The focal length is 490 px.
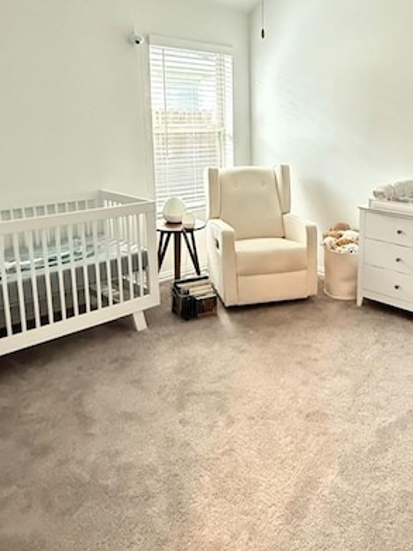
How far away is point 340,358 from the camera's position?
2.84 m

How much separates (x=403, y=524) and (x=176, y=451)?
940mm

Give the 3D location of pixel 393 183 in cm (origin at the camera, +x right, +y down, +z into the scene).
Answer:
(137, -67, 333)

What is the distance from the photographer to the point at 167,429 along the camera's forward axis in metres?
2.38

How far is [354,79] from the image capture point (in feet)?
12.0

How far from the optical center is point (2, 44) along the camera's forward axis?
3.28m

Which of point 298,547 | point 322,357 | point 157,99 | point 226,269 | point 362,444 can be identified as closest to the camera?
point 298,547

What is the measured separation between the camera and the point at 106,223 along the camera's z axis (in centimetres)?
323

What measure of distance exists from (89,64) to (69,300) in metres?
1.76

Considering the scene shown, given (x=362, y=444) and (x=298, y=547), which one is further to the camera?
(x=362, y=444)

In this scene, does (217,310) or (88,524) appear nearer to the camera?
(88,524)

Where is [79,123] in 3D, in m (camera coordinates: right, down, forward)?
(-0.91, -1.16, 3.73)

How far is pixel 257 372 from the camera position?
9.08 feet

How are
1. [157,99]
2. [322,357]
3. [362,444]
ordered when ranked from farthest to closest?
[157,99] > [322,357] > [362,444]

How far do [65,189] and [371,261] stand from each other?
7.57ft

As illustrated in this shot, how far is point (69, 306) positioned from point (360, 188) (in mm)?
2360

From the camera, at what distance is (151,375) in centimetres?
284

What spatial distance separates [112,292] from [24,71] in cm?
162

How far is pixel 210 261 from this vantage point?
386 centimetres

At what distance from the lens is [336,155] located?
13.1 ft

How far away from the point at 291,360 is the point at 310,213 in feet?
6.33

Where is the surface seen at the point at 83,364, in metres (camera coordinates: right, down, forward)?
(-0.65, 0.47, 3.03)
